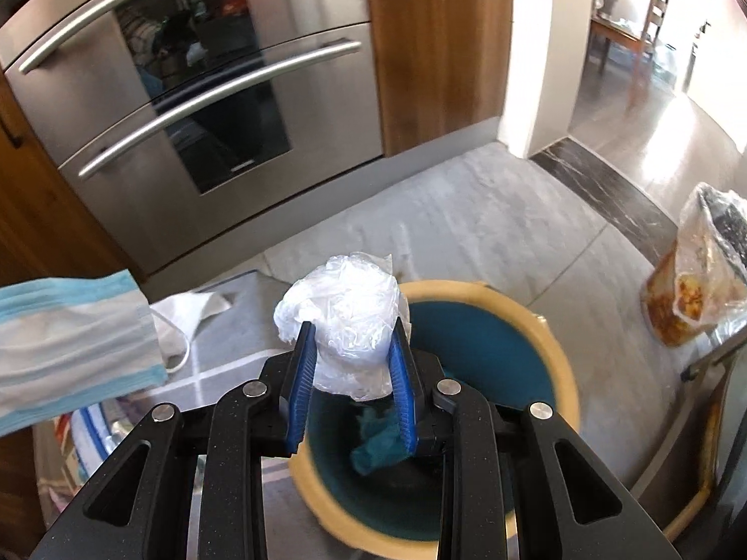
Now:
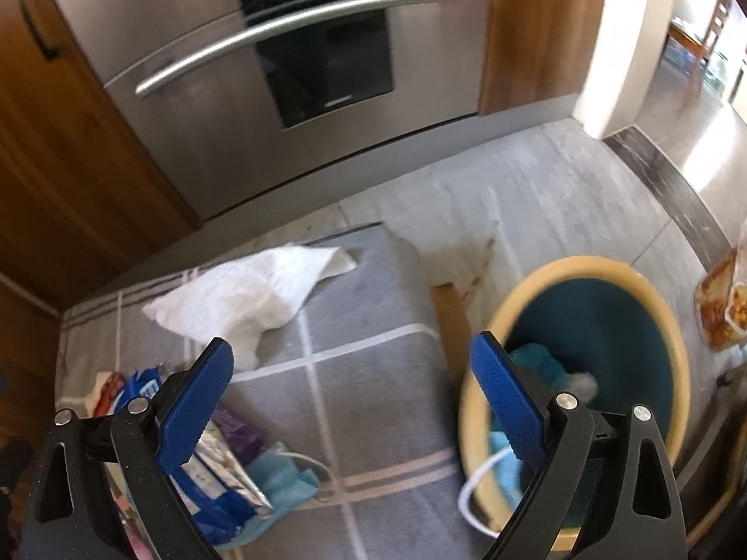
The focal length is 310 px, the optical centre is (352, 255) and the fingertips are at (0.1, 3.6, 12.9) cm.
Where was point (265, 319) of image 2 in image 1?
[167, 348]
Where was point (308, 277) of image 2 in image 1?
[194, 316]
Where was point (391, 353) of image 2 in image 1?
[250, 371]
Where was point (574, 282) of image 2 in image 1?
[428, 305]
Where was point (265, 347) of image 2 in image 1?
[171, 368]
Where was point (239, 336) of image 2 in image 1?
[153, 360]
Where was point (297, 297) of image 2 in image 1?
[189, 331]
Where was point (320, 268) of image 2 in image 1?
[201, 309]
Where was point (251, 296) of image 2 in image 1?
[156, 330]
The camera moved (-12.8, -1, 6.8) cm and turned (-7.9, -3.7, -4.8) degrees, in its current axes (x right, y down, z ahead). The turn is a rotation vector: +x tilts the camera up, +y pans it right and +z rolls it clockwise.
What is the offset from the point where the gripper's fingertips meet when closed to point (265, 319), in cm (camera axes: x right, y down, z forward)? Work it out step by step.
Same point in image 1: (167, 348)
Lens distortion: too large to triangulate
Estimated depth ≈ 26.5 cm
Right of the camera ≈ -7.8 cm
Down from the camera ≈ 5.7 cm
From the fingertips = (right, down, depth) - fingertips = (-7.8, 5.7, 26.5) - (0.1, 3.6, 12.9) = (-7.9, 2.1, 13.6) cm
Would the fingertips close on that exact spot? no
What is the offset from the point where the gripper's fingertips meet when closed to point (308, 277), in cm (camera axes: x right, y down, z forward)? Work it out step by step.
Same point in image 1: (194, 316)
Lens distortion: too large to triangulate
Estimated depth ≈ 27.8 cm
Right of the camera = (x - centre x) × depth / focal length = (308 - 352) × 27.8 / 310 = -3.9 cm
Down from the camera = (y - centre y) × depth / focal length = (277 - 255) × 27.8 / 310 = 2.0 cm
From the fingertips = (right, down, depth) - fingertips = (-3.9, 2.0, 27.8) - (0.1, 3.6, 12.9) = (-4.0, -1.6, 14.9) cm
Would the fingertips close on that exact spot? no
